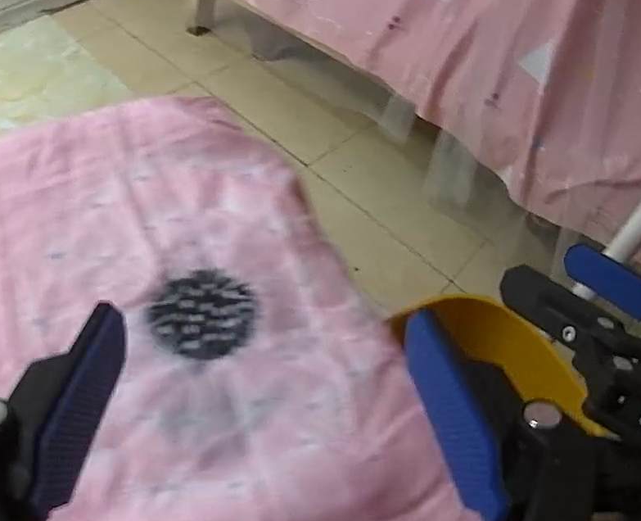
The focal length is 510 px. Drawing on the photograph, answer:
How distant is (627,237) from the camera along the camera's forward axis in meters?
0.49

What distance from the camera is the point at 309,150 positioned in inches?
55.40

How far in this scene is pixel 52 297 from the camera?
0.22m

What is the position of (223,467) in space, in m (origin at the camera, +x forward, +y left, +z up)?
(0.194, 0.038, -0.086)

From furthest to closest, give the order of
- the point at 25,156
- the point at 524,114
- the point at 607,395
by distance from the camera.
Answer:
the point at 524,114, the point at 25,156, the point at 607,395

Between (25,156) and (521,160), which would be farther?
(521,160)

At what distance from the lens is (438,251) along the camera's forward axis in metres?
1.27

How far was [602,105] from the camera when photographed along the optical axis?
0.95 meters

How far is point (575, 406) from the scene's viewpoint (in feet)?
1.24

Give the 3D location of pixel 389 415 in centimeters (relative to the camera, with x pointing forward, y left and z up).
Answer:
(22.0, -3.2, -7.0)

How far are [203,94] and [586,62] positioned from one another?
1109 mm

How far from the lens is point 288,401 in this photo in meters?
0.22

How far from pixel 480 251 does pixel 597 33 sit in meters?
0.63

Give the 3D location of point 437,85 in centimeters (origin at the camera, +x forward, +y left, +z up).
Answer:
(114.6, -29.0, 41.2)

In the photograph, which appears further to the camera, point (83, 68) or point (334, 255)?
point (83, 68)

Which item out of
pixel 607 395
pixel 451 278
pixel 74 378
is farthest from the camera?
pixel 451 278

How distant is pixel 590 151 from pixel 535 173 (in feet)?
0.47

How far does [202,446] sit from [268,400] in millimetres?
35

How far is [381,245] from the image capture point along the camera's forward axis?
125.4 cm

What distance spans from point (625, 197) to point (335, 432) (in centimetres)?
105.7

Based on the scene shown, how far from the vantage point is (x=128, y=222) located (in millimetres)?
257

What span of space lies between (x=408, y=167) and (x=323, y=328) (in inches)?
49.08

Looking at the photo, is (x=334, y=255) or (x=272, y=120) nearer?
(x=334, y=255)
